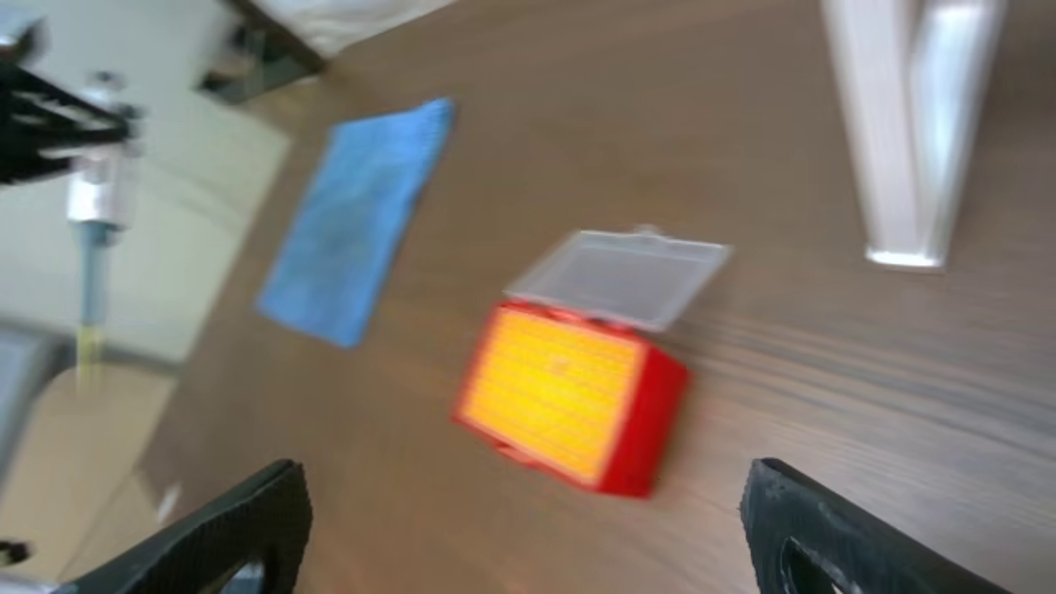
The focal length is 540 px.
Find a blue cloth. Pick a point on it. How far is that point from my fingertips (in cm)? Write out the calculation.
Where the fingertips would meet: at (525, 467), depth ≈ 9.9 cm
Blue cloth: at (317, 297), depth ≈ 68.2 cm
Ahead = object depth - fingertip depth = 68.2 - 9.9 = 58.3 cm
Right of the fingertips ≈ -26.1 cm
Down from the fingertips ≈ -3.5 cm
Straight-line distance = √(ahead² + right² + down²) = √(58.3² + (-26.1)² + (-3.5)²) = 64.0 cm
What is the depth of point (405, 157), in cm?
66.7
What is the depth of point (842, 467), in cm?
26.0
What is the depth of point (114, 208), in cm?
44.9
